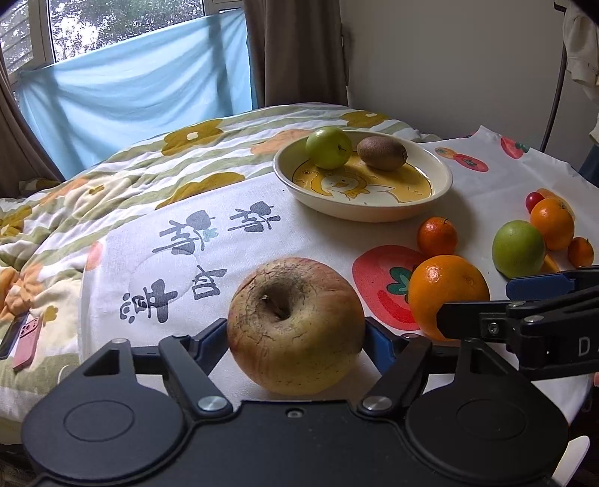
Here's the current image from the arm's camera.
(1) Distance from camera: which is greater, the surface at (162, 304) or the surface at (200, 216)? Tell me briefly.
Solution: Farther: the surface at (200, 216)
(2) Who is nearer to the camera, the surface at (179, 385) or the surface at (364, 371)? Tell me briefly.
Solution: The surface at (179, 385) is closest.
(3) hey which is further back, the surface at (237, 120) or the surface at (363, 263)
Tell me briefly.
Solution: It's the surface at (237, 120).
